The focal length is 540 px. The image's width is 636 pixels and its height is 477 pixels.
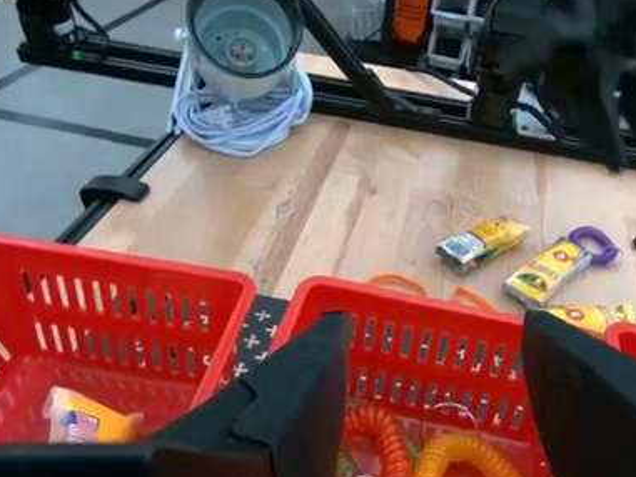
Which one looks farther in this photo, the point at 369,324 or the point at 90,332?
the point at 90,332

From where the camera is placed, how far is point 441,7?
2.10 m

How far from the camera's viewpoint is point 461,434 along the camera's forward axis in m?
0.21

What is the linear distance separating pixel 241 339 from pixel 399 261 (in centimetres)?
31.4

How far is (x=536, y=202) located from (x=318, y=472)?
55.3 cm

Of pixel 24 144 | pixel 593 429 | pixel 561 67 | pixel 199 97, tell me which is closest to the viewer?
pixel 593 429

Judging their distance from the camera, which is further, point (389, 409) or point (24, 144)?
point (24, 144)

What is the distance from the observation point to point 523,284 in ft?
1.48

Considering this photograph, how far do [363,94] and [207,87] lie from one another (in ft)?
0.61

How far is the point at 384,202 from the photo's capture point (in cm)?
56.2

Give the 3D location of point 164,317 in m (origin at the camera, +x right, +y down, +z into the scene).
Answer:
(-0.060, 0.032, 0.223)

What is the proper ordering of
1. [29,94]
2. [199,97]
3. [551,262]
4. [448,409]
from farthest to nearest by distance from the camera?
[29,94] → [199,97] → [551,262] → [448,409]

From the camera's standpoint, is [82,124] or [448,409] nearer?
[448,409]

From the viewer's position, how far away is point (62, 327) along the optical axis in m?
0.24

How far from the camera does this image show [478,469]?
19.5 cm

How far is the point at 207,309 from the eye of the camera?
216 millimetres

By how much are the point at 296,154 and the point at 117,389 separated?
0.42 metres

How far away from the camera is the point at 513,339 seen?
19.0 cm

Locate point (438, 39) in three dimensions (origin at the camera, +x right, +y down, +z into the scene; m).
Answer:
(0.496, -0.819, 2.163)

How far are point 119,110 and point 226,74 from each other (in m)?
1.98

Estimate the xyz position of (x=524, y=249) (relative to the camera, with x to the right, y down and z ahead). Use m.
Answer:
(0.205, 0.011, 0.511)

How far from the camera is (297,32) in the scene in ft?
1.75

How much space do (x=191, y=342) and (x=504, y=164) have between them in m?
0.51
